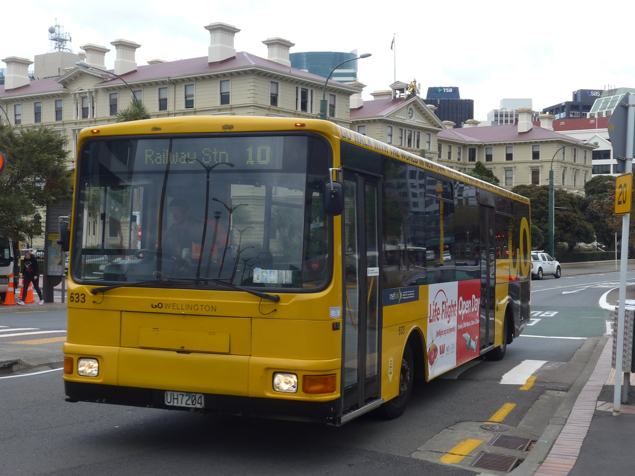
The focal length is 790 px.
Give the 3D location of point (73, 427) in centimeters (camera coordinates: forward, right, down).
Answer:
(765, -237, 185)

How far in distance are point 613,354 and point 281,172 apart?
15.3 ft

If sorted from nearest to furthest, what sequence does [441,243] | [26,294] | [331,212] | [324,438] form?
[331,212] → [324,438] → [441,243] → [26,294]

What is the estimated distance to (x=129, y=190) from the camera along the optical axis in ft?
22.7

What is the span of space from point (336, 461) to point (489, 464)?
135 cm

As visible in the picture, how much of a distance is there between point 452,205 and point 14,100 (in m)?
74.3

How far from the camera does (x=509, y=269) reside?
13.6m

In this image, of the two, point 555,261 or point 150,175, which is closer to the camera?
point 150,175

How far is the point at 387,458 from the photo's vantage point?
6.80m

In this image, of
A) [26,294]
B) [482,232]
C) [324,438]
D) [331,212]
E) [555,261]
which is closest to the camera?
[331,212]

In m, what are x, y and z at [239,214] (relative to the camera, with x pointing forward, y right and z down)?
(6.55, -0.65, -0.19)

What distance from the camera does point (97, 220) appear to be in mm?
7039

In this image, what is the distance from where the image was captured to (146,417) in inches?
326

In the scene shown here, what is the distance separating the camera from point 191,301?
657 cm

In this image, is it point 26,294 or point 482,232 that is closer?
point 482,232

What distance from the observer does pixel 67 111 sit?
240ft

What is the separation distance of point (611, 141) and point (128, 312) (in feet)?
17.1

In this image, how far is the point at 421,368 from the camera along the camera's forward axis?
8859mm

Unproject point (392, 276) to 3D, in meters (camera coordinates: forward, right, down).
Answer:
(7.84, 0.75, 0.39)

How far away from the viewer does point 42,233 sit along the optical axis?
91.6ft

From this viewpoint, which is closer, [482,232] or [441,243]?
[441,243]

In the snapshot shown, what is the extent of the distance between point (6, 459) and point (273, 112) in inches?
2267

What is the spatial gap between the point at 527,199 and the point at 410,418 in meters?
8.34
